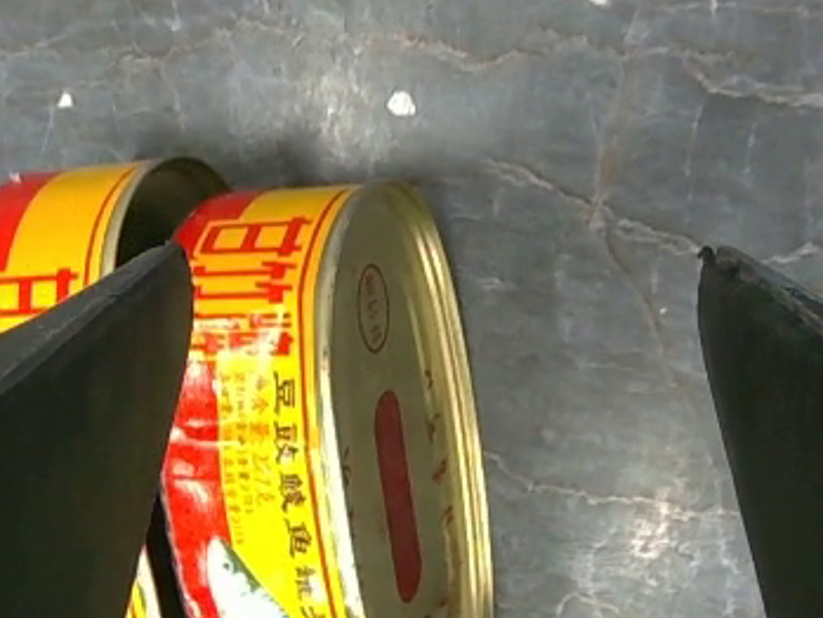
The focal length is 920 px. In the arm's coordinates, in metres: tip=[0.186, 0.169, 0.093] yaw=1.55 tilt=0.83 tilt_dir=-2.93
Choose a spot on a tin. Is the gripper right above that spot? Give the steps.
Tin: pixel (324, 472)
Going straight down, the gripper lands at: (525, 214)
Offset right in the image: about -0.027 m
Offset up in the image: about -0.043 m
Image right, in the arm's axes = (cos(yaw), sin(yaw)) = (cos(1.55), sin(1.55)) = (0.021, 1.000)
Image up, in the arm's axes = (-sin(yaw), cos(yaw)) = (-1.000, 0.021)
Move = offset right * image right + offset up * image up = -0.027 * (0.021, 1.000) + (-0.043) * (-1.000, 0.021) = (0.042, -0.028) m
Goal = tip + move = (0.186, 0.169) + (0.042, -0.028) = (0.228, 0.141) m
Distance to move = sqrt(0.042^2 + (-0.028)^2) = 0.050 m
Lined up (within 0.02 m)? 0.050 >= 0.02, so no
